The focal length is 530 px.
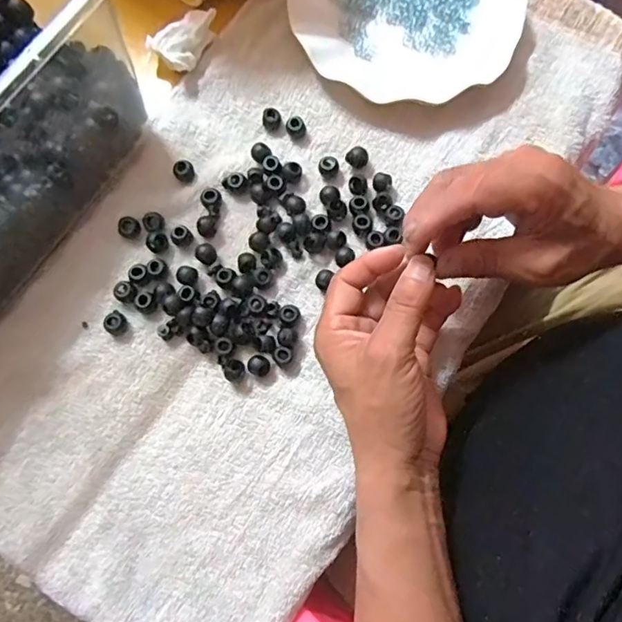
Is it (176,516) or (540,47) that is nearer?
(176,516)

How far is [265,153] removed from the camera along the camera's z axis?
415mm

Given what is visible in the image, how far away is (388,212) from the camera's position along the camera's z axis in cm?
39.5

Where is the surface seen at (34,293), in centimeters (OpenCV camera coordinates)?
(-20.2, -1.2, 41.0)

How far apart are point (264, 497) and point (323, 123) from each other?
0.29 meters

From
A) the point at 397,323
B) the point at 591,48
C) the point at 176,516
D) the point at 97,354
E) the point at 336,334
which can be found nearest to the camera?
the point at 397,323

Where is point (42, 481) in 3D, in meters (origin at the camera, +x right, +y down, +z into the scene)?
(-0.182, 0.117, 0.370)

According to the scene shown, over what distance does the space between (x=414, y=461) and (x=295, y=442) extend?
0.315ft

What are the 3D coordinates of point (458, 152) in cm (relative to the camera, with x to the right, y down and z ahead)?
(11.6, -12.3, 41.4)

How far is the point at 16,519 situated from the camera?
36.3cm

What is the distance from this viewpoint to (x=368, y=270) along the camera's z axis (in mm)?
326

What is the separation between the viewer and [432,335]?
0.35 meters

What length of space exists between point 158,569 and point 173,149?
1.008 feet

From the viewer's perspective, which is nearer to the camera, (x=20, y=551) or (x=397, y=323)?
(x=397, y=323)

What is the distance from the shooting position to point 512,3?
424 mm

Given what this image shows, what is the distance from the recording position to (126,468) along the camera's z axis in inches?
14.42

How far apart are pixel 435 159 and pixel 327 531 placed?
28.7 cm

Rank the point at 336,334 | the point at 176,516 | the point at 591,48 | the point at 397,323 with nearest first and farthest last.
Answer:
the point at 397,323 → the point at 336,334 → the point at 176,516 → the point at 591,48

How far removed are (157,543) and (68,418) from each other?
0.11 meters

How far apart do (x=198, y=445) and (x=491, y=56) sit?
1.197ft

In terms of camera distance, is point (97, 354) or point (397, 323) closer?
point (397, 323)

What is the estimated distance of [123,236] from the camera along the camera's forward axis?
16.13 inches

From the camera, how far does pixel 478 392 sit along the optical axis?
399 mm
